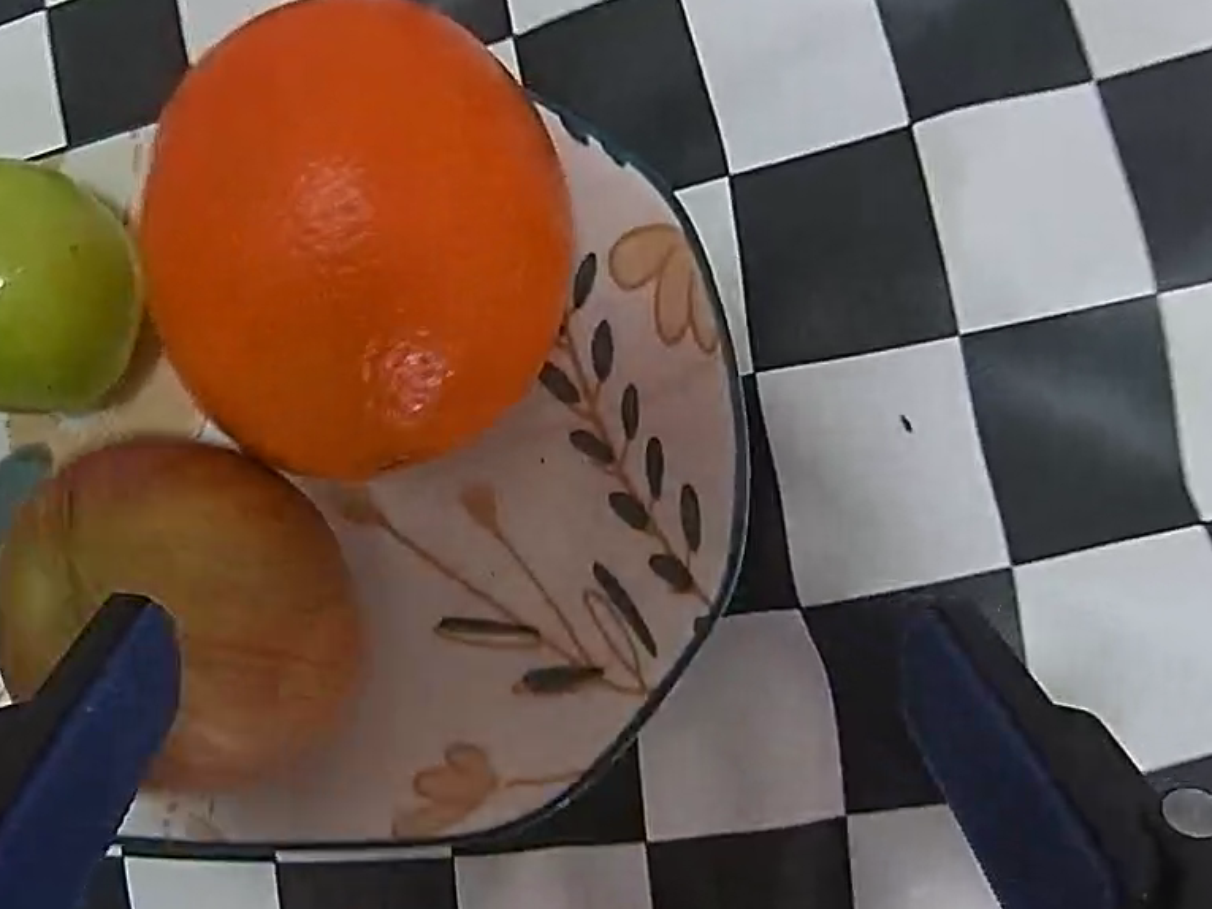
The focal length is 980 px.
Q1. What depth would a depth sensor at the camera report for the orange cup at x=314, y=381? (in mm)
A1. I can't spot any orange cup.

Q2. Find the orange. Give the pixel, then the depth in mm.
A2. x=357, y=232, 143 mm

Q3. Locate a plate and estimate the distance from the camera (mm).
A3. x=639, y=531, 179 mm

